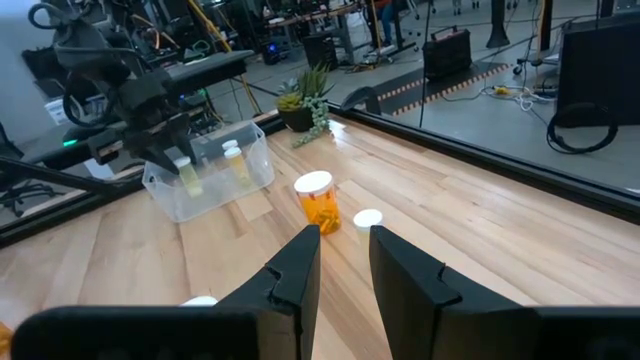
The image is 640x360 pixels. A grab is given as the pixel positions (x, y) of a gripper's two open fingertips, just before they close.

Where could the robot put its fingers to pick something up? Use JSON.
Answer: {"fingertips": [[293, 210], [345, 193]]}

